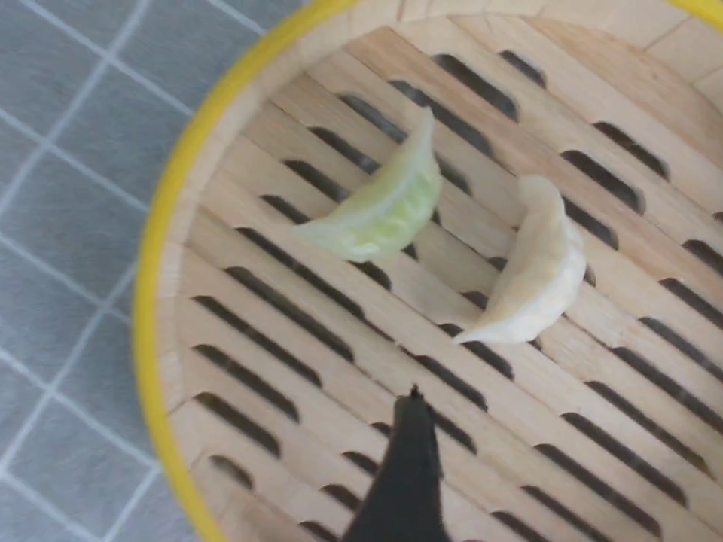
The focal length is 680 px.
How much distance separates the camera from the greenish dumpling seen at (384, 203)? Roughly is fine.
20 centimetres.
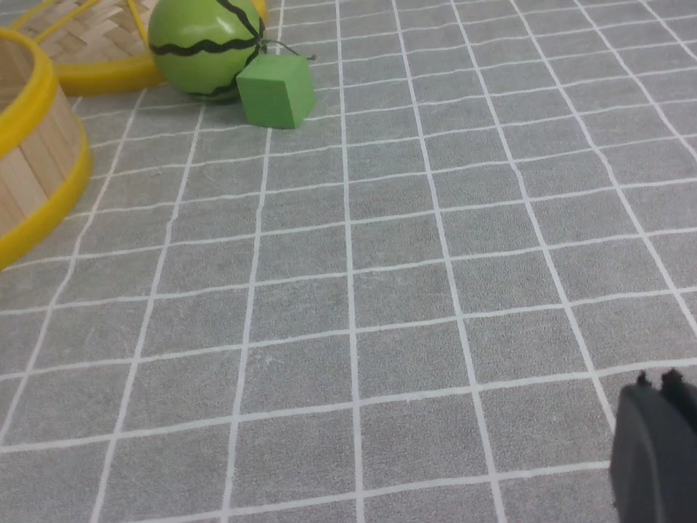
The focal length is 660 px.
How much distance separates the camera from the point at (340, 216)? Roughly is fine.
35 centimetres.
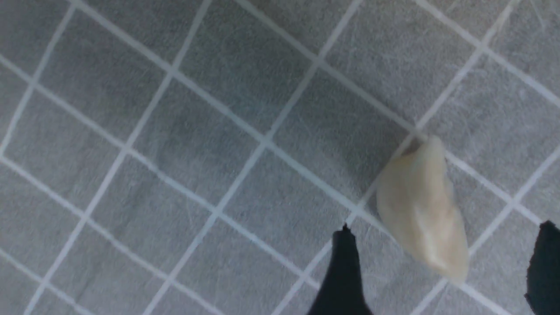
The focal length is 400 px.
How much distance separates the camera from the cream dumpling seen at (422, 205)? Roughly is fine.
15 centimetres.
